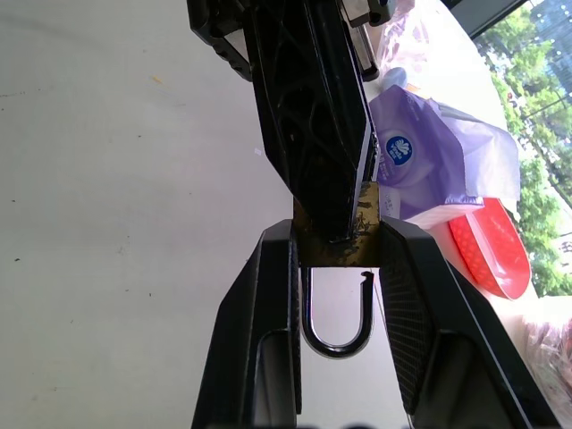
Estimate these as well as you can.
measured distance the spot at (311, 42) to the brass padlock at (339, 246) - 2.0 in
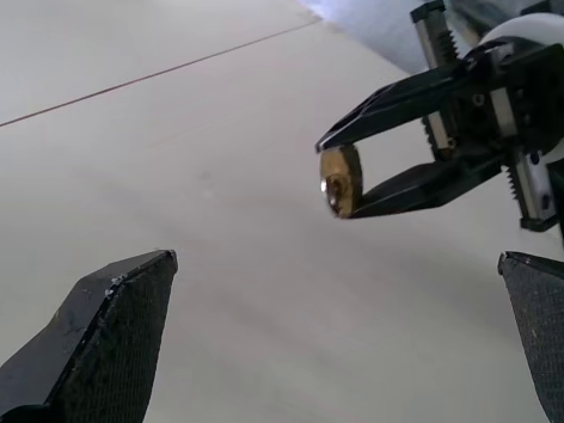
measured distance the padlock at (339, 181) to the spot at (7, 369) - 4.9 in
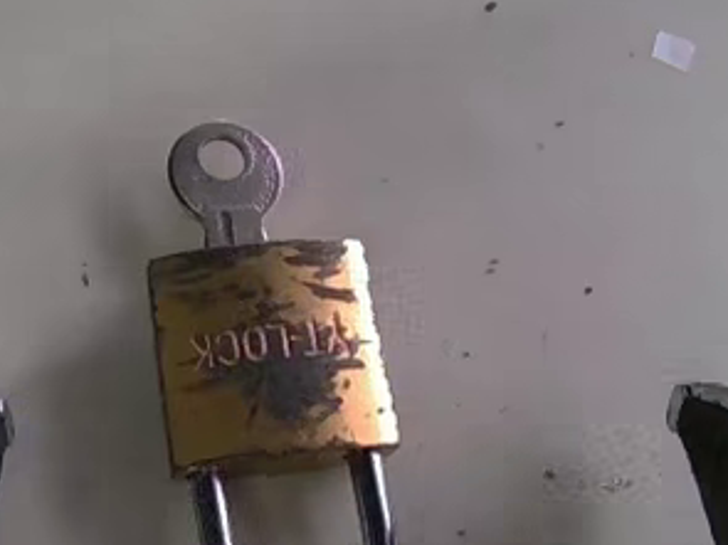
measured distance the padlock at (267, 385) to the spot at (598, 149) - 2.3 in
